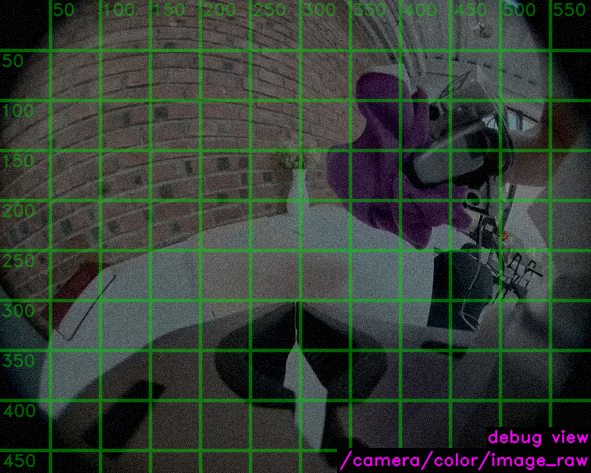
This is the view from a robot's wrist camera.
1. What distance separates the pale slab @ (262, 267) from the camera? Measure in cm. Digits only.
23.4
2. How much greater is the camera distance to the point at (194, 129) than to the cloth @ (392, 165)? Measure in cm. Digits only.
24.1
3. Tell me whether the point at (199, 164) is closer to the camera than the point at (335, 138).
yes
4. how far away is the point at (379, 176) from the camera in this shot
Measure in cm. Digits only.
8.7
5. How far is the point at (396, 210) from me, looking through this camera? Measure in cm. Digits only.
9.0
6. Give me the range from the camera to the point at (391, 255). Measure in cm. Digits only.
39.3
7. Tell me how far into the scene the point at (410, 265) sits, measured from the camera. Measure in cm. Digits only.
34.7
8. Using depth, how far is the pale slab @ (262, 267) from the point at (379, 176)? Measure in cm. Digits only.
21.1
